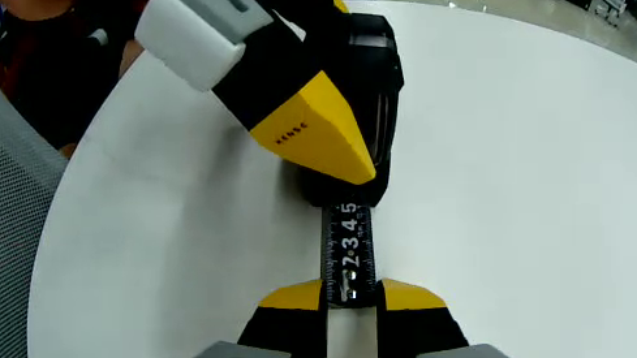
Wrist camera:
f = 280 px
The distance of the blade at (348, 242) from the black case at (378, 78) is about 7.6 cm.
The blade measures 2.0 cm across.
